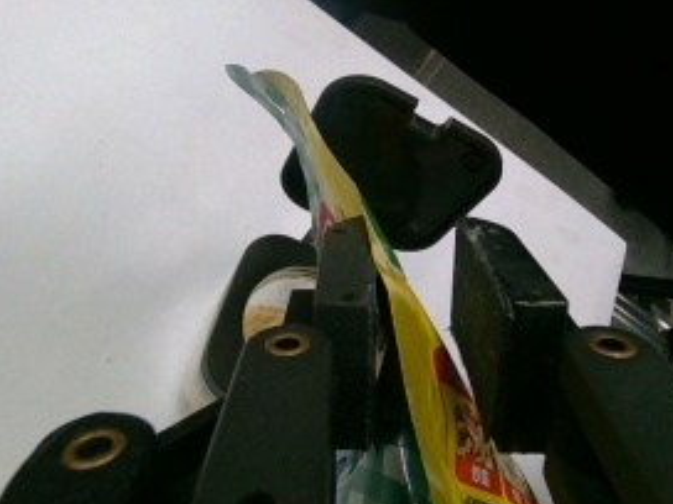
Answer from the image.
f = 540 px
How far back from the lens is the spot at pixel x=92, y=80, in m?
Around 0.328 meters
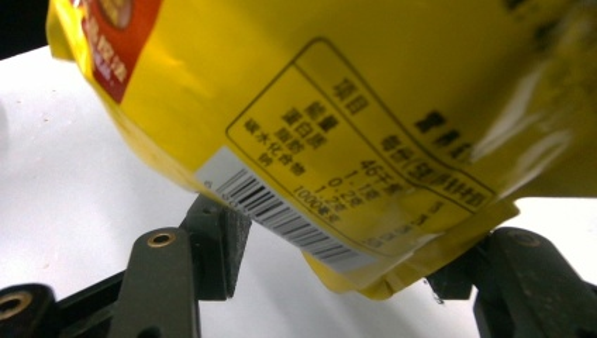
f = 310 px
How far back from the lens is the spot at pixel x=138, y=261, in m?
Around 0.062 meters
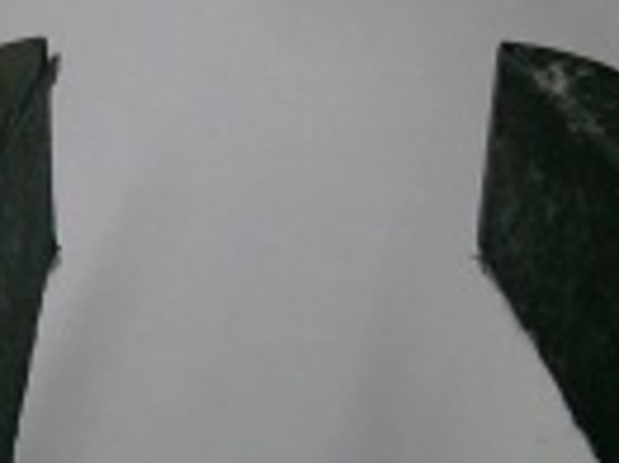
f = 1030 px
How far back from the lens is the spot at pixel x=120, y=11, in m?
Around 0.204 meters
